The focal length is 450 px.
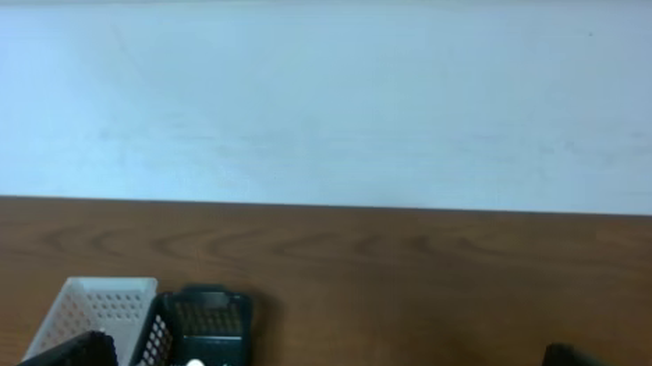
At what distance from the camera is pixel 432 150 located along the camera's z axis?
0.701 metres

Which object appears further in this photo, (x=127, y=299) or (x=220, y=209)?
(x=220, y=209)

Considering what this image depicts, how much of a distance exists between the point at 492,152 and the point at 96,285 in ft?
1.949

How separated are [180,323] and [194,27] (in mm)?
392

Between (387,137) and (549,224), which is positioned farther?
(549,224)

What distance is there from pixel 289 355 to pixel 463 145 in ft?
1.305

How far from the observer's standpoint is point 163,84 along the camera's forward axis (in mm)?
664

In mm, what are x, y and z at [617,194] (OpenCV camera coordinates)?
(472, 18, 726)

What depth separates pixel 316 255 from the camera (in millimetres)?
714

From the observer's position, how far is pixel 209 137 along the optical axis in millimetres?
721

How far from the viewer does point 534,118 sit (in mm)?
649

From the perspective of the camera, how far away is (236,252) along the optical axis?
0.726 metres

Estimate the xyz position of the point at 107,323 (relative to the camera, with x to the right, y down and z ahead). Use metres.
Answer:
(-0.305, 0.197, 0.619)

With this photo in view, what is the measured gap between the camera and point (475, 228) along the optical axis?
74.5 centimetres

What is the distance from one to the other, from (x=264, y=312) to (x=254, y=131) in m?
0.274

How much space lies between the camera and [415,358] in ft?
1.885

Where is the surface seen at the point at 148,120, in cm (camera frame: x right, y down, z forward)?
(-27.7, -9.8, 71.1)

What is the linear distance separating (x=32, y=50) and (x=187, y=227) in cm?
34.5

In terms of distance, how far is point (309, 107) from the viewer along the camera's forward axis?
669 millimetres

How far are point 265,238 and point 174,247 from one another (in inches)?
5.91

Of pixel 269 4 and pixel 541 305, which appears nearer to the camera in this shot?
pixel 269 4
